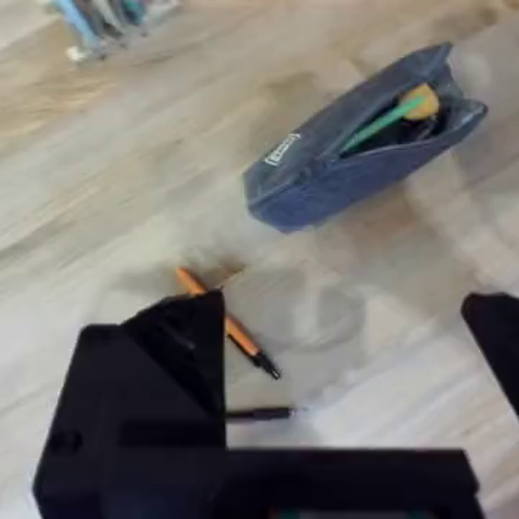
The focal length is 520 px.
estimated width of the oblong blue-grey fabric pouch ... 3.6 in
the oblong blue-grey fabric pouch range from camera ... 17.5 in
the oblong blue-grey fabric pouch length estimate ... 9.5 in
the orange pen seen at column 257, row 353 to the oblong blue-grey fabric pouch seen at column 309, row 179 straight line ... 6.9 in
